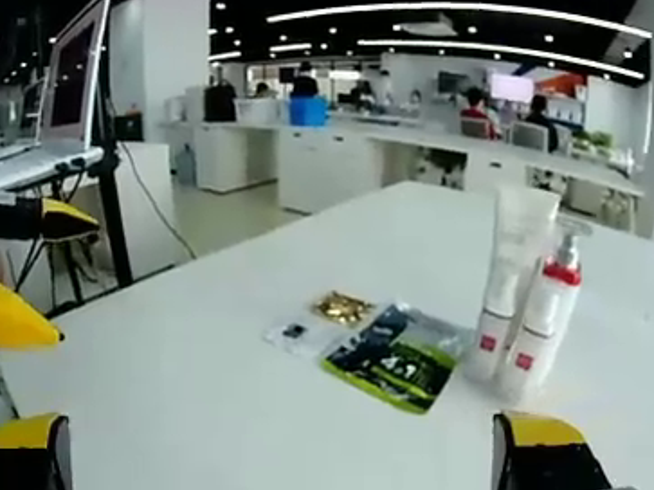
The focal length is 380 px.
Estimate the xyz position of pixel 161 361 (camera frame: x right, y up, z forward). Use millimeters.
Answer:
(-165, -118, 345)

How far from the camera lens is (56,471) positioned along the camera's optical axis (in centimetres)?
6.2

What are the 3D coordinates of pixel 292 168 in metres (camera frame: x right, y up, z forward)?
(-0.286, 0.657, 3.217)

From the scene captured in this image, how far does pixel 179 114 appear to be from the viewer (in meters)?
4.122

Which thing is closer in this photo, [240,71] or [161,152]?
[161,152]

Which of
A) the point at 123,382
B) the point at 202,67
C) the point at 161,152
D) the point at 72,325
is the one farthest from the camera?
the point at 202,67

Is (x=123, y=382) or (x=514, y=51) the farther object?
(x=514, y=51)

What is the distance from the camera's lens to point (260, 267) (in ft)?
1.843

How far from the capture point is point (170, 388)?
312 mm

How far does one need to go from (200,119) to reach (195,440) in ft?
13.191

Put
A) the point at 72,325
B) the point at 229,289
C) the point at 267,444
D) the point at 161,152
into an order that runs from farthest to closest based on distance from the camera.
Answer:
the point at 161,152 > the point at 229,289 > the point at 72,325 > the point at 267,444

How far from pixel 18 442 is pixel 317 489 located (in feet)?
0.721

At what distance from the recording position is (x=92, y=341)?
1.168 feet

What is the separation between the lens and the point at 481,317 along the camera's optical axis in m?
0.328

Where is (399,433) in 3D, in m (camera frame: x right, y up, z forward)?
(0.063, -0.154, 0.284)

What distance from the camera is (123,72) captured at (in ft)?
13.454

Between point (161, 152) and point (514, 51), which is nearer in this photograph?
point (161, 152)

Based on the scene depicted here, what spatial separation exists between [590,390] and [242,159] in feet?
12.909

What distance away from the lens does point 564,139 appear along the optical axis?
3.847m

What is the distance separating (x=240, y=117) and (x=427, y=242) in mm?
3257

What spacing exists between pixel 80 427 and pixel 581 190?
5115 millimetres

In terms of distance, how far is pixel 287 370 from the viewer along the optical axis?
1.164ft

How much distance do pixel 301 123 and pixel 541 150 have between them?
2.493 m
